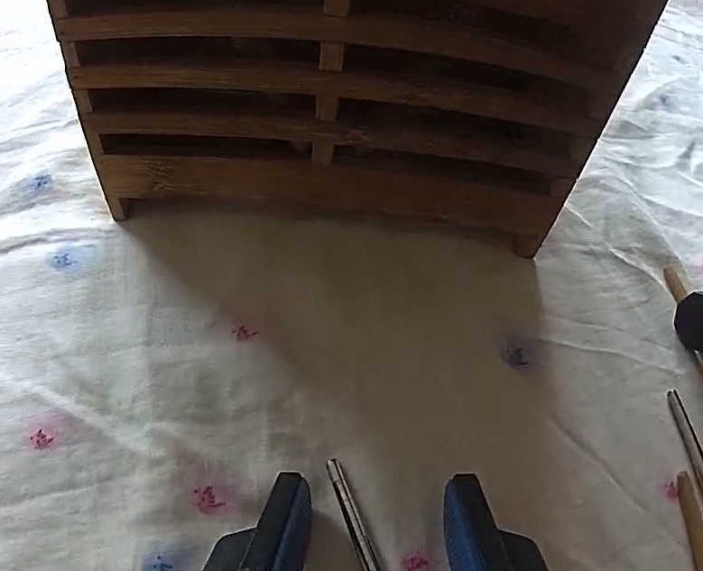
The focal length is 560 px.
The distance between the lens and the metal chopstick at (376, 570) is 111 mm.
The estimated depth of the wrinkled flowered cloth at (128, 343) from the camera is 140 mm.
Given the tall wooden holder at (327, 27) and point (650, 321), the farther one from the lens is point (650, 321).
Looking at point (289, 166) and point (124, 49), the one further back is point (289, 166).
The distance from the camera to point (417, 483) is 125 mm.
